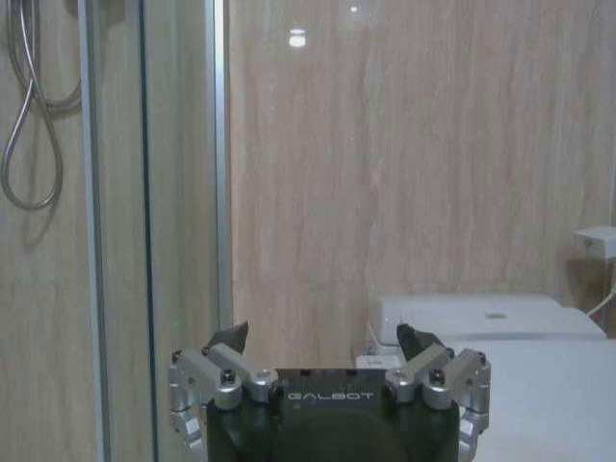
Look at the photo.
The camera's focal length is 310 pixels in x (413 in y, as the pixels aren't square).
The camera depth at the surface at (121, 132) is 31.2 inches.
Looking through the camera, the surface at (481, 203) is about 32.9 inches away.
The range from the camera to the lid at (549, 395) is 19.0 inches.
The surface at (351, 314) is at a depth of 32.2 inches.
